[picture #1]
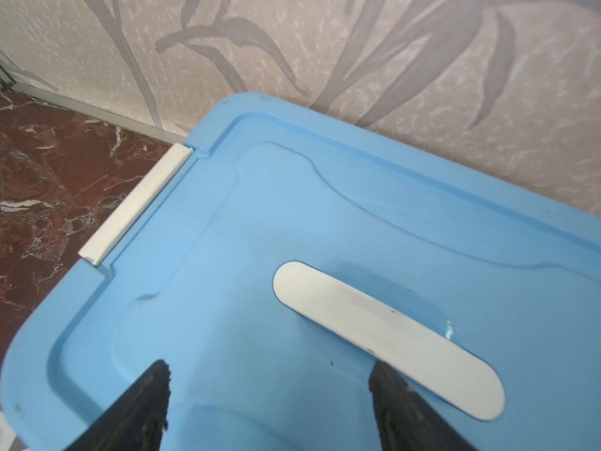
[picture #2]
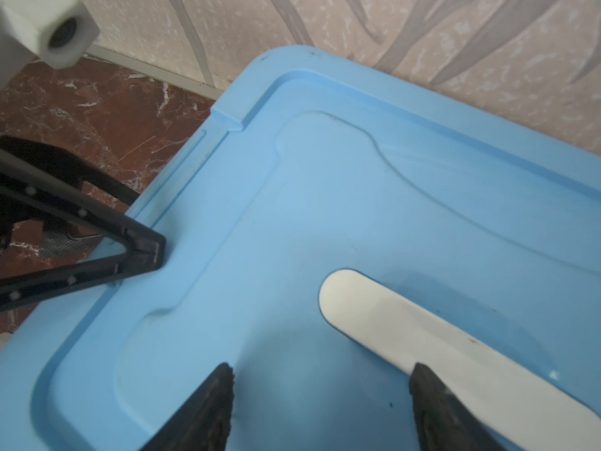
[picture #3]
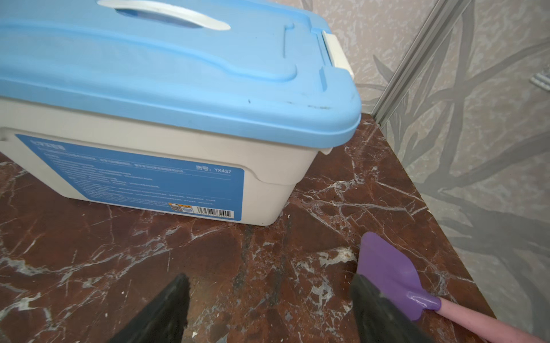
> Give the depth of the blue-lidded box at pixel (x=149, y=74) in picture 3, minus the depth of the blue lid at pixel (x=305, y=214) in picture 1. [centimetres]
-4.5 centimeters
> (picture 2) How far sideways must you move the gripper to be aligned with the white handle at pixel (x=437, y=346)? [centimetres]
right by 4.8 centimeters
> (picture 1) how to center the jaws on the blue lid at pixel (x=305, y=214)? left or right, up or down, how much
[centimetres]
right by 2.6 centimeters / up by 2.2 centimeters
